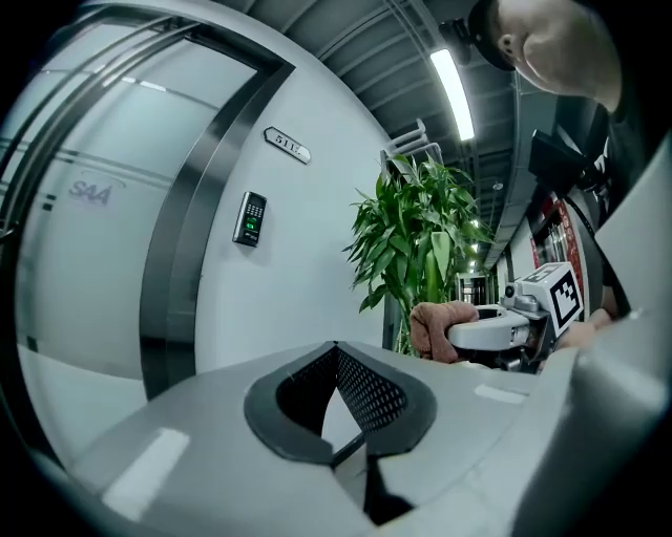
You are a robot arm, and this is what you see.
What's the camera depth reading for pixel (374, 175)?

122.9 cm

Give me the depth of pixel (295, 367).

7.2 cm

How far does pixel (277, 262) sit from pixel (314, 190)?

41.2 cm

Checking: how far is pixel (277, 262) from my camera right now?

57.2 cm

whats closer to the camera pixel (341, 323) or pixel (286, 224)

Pixel (286, 224)

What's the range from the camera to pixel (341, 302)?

80.0 cm

